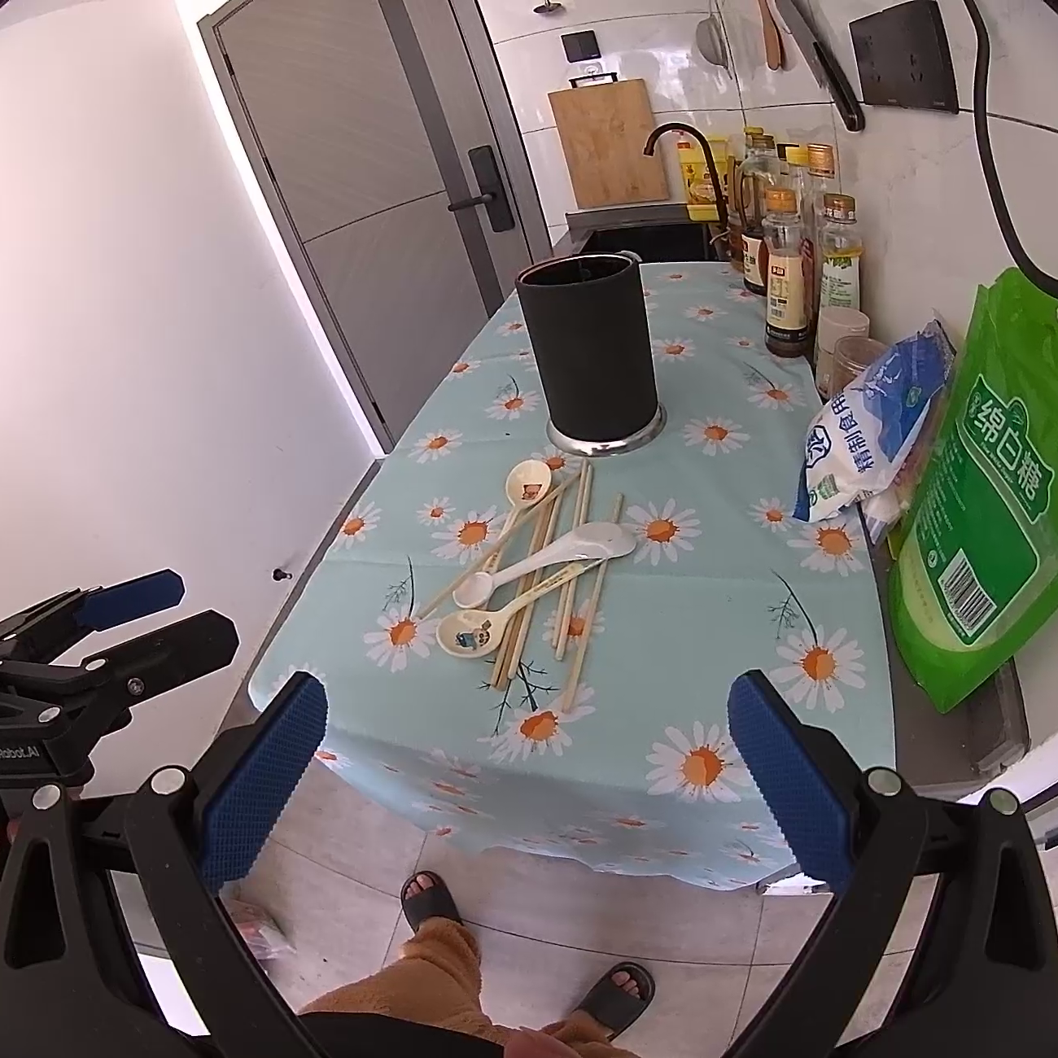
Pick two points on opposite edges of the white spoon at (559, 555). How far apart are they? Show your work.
Real size ≈ 13.7 cm
Endpoints: (453, 593), (628, 531)
Size in pixels = √((628 - 453)² + (593 - 531)²) = 186 px
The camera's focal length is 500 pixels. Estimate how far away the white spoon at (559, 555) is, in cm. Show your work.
Distance = focal length · real size / size in pixels = 500 · 13.7 / 186 = 36.8 cm
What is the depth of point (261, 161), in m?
1.160
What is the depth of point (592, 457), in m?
0.454
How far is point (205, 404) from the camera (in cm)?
131.7
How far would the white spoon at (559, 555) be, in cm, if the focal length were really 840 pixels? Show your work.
Distance = focal length · real size / size in pixels = 840 · 13.7 / 186 = 61.9 cm
